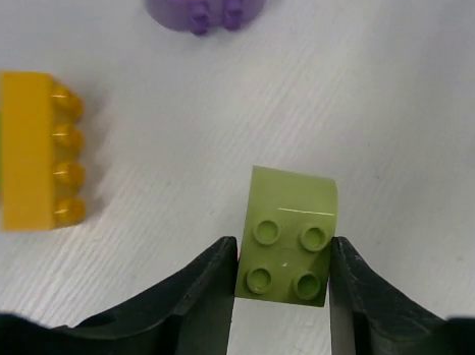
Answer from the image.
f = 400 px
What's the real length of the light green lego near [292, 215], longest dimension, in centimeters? approximately 4.6cm
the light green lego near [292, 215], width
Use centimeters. approximately 3.0cm
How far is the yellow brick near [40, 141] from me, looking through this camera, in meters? approximately 0.154m
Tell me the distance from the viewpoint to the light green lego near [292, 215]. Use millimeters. approximately 139mm
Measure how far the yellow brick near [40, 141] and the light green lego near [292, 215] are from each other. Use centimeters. approximately 10.3cm
